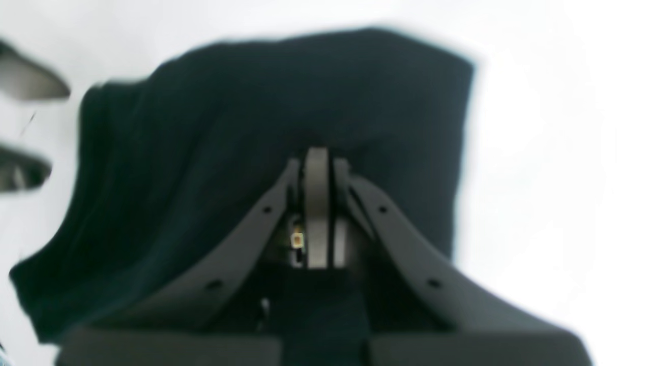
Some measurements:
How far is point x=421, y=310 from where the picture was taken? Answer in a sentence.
Point x=421, y=310 sits about 2.1 inches away.

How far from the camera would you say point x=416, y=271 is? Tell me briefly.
Roughly 2.3 inches.

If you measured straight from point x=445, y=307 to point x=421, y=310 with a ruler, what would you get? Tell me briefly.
0.2 inches or so.

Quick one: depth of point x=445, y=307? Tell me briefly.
2.0 inches, roughly.

